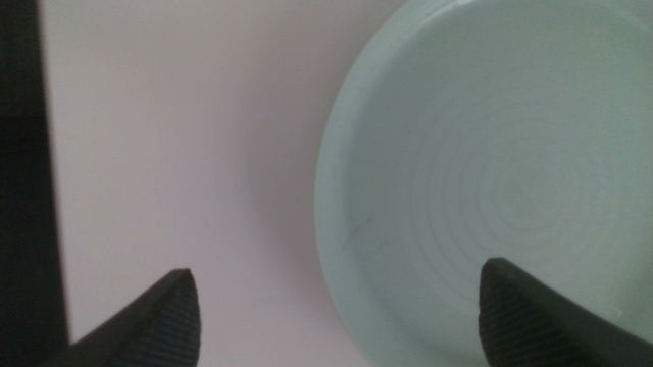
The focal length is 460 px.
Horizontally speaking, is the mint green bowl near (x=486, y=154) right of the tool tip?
Yes

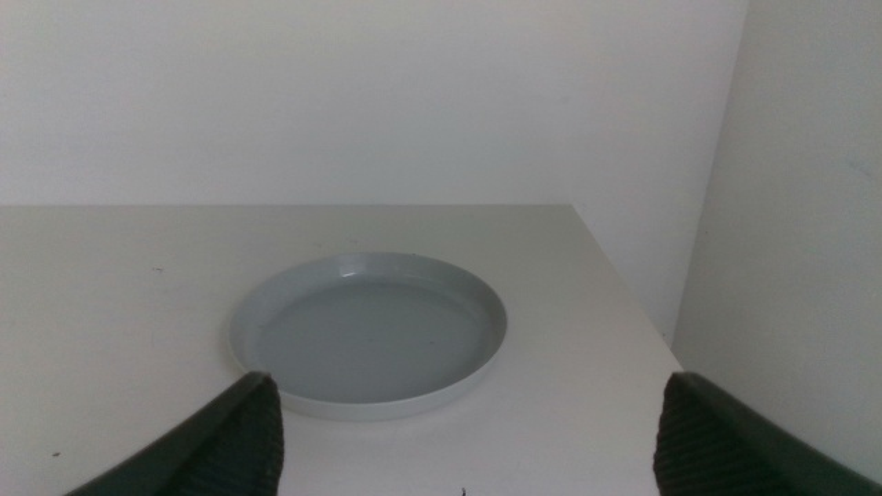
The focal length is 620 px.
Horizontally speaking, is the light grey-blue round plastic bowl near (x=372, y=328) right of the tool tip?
No

